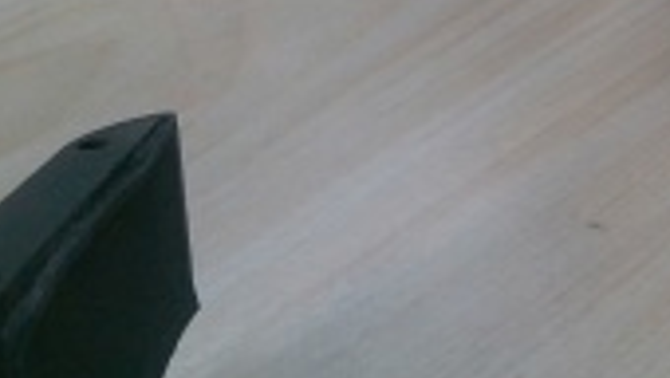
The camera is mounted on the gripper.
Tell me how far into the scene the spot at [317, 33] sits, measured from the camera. About 16.6 cm.
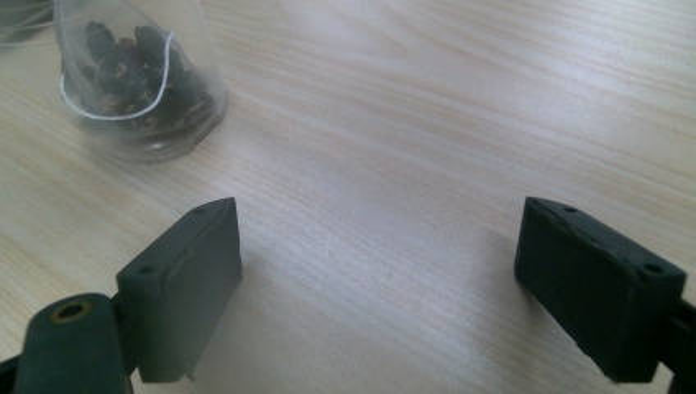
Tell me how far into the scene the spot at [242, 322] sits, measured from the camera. About 9.6 cm.
